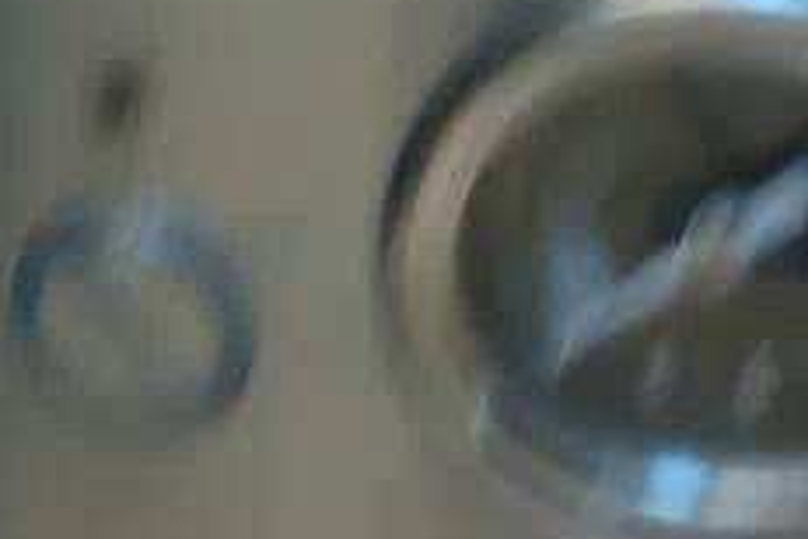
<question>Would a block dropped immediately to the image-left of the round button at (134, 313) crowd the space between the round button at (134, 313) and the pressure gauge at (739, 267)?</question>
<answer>no</answer>
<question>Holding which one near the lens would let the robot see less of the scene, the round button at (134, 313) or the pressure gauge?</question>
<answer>the pressure gauge</answer>
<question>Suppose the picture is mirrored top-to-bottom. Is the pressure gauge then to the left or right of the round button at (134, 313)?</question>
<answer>right</answer>
